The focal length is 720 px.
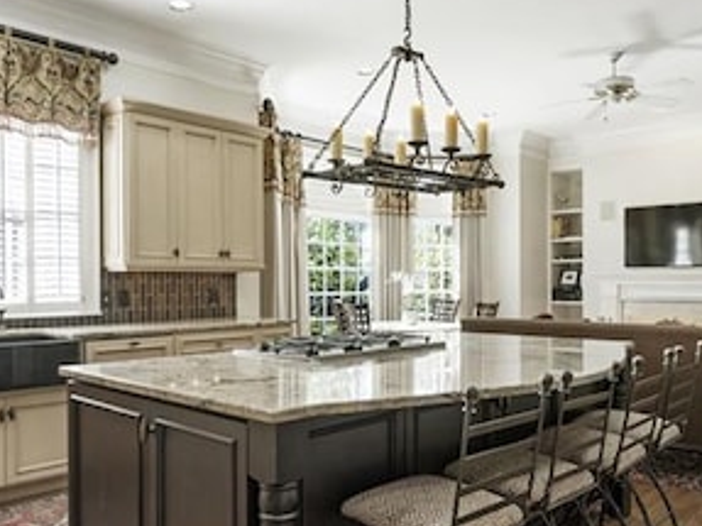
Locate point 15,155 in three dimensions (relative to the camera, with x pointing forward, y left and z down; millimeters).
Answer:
(4382, 2034, -645)

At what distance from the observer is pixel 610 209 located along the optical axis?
326 inches

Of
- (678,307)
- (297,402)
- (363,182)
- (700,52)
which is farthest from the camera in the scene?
(678,307)

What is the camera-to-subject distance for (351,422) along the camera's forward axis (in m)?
2.09

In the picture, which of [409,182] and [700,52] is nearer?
[409,182]

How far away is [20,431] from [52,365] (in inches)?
15.0

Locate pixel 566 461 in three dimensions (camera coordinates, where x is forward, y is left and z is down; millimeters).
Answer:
(2576, -770, 714)

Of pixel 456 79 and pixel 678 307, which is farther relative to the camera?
pixel 678 307

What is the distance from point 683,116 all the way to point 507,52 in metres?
3.01

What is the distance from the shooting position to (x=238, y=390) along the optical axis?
2.03 metres

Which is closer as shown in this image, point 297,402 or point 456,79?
point 297,402

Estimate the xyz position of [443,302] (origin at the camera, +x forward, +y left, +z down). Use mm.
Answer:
(7979, -1019, 444)

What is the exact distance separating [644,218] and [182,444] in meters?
6.97

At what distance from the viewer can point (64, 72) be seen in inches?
178

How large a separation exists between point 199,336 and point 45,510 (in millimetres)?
1393

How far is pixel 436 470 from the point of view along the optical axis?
248 centimetres

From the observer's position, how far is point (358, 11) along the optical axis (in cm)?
467

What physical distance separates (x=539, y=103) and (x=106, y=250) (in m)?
4.50

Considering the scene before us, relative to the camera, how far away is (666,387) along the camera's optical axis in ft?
9.70

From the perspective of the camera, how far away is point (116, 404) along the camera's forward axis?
2345 millimetres

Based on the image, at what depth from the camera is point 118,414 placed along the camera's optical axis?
7.63 ft

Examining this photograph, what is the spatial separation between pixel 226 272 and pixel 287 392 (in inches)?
140

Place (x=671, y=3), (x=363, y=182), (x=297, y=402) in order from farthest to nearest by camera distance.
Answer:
(x=671, y=3), (x=363, y=182), (x=297, y=402)
